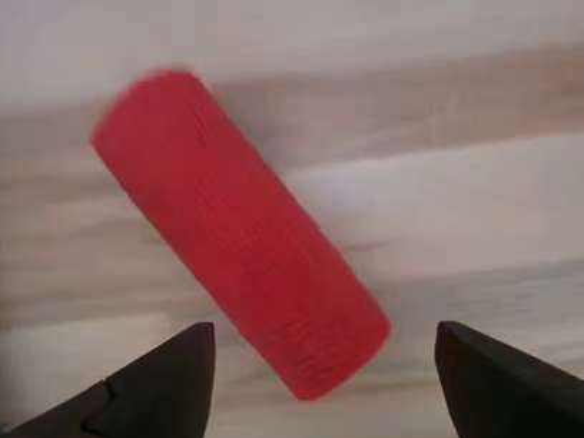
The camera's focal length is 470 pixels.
Input: How much should the end effector move right or left, up or down, and forward or back to get to the red roll in inches? Count left and down and forward as positive.
Output: (+0.9, -0.8, +1.0)
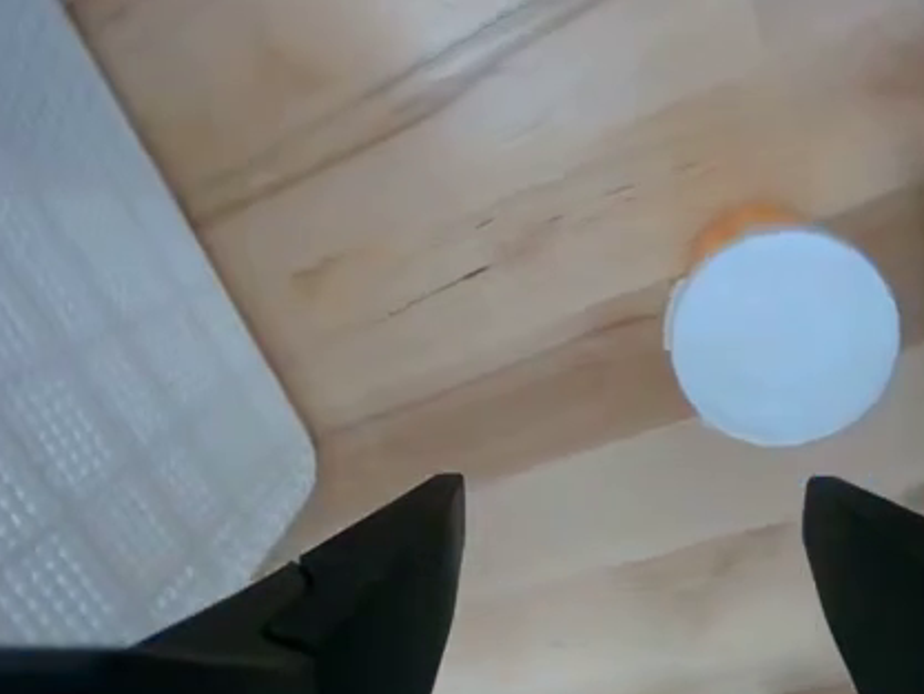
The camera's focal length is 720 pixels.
Input: How much should the end effector move right or left, up or down, and forward or back to get to the pill bottle in inches? Count left and down and forward as positive.
Output: (-1.3, -0.6, +1.8)
